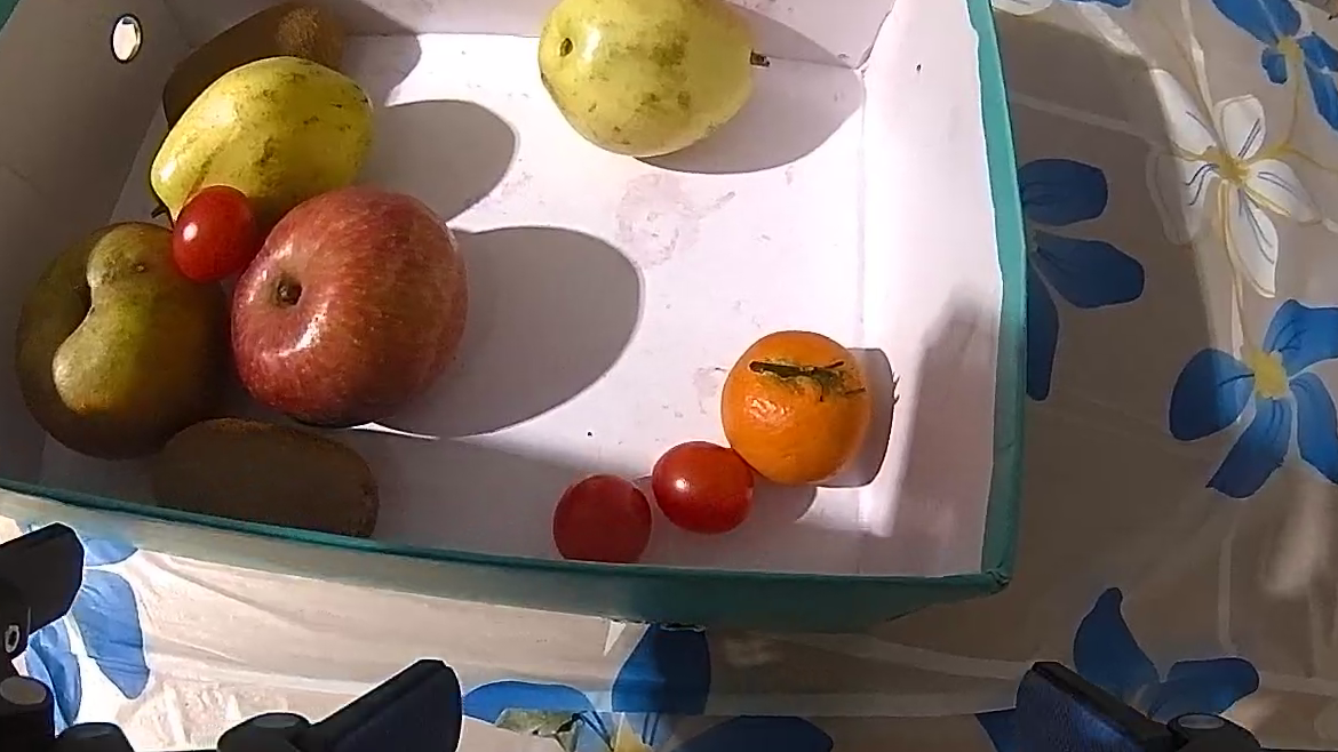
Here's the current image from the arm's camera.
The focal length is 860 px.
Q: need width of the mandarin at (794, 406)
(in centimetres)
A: About 4.0cm, judging by the image.
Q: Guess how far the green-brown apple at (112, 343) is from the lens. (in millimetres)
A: Close to 181mm.
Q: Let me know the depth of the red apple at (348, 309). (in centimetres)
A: Roughly 19.2cm.
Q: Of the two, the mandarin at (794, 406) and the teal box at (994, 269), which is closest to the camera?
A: The teal box sits closer.
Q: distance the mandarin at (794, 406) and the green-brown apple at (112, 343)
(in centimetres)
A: About 18.5cm apart.
